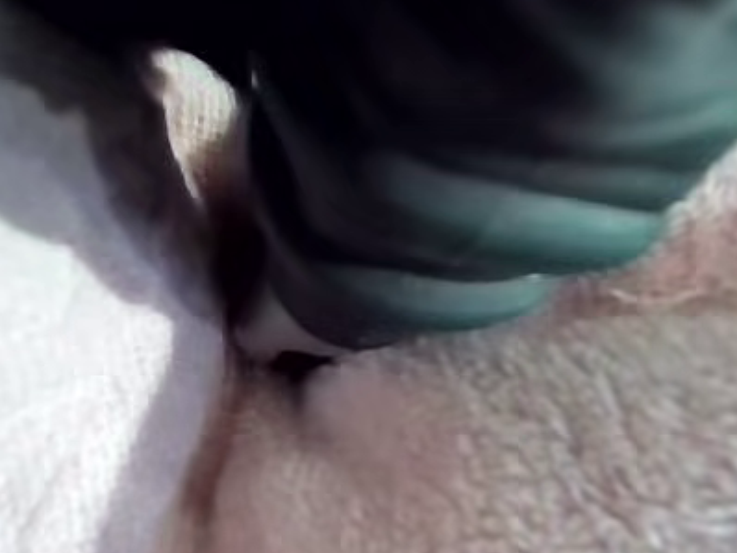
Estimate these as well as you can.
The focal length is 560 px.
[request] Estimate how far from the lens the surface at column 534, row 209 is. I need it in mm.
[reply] Looks like 64 millimetres.
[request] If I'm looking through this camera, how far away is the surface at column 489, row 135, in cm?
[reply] That's 5.8 centimetres.
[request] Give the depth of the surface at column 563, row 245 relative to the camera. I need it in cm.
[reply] Looks like 6.7 centimetres.
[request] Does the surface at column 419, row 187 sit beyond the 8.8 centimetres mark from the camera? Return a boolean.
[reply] False
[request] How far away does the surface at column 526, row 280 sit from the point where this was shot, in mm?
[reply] I'd estimate 74 millimetres.
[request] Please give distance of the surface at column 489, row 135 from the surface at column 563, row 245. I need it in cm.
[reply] They're about 1.7 centimetres apart.
